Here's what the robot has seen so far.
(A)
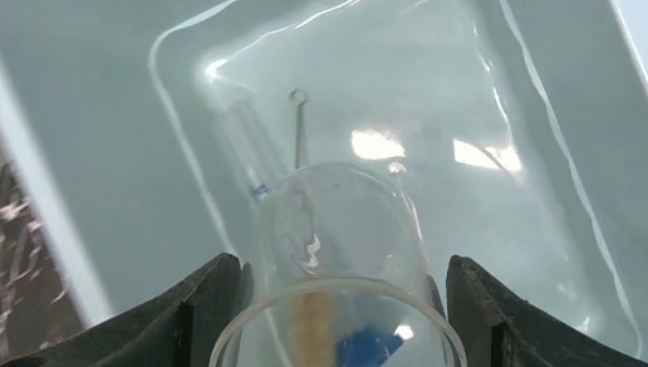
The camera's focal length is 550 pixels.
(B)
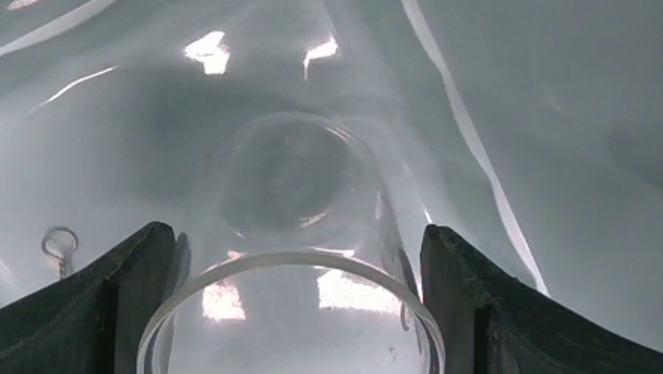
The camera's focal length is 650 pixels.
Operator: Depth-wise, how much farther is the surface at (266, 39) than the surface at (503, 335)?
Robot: I'd say 105 mm.
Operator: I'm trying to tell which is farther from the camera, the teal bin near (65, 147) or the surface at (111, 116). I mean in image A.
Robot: The surface at (111, 116) is further away.
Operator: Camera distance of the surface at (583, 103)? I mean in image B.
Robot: The camera is 99 mm from the surface at (583, 103).
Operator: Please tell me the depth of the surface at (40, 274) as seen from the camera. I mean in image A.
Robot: Approximately 368 mm.
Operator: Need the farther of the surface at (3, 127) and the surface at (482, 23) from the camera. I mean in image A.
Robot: The surface at (482, 23) is deeper.
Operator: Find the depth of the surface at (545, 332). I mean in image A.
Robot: The camera is 86 mm from the surface at (545, 332).
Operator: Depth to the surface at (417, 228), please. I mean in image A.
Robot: Its depth is about 310 mm.
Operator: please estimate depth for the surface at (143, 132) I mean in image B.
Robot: Maybe 191 mm.
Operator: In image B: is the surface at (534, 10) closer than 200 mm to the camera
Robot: yes
